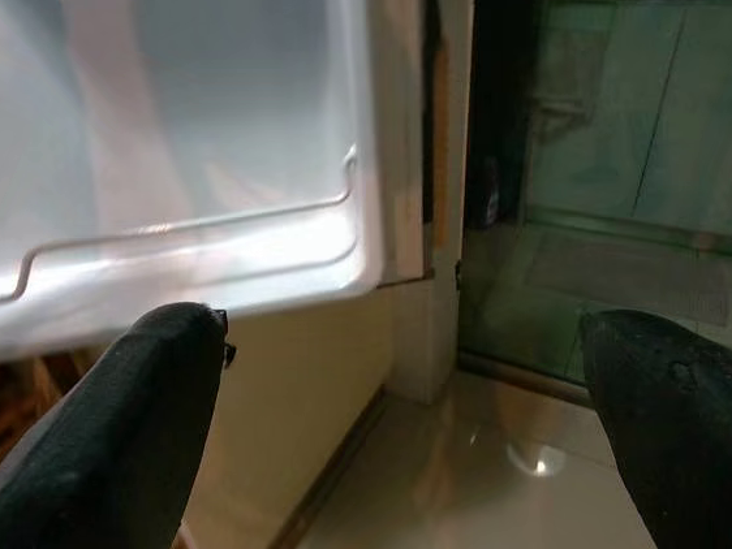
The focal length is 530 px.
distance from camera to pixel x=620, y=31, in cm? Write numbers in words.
Eighty-six centimetres.
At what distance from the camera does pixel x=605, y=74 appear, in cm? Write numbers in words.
Ninety-one centimetres.
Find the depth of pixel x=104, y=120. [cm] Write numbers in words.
Twenty-nine centimetres.
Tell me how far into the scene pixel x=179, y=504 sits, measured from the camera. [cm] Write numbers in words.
Eight centimetres.
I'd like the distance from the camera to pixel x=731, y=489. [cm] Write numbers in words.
Six centimetres.
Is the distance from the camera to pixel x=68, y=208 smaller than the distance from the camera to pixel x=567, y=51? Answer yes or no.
Yes.
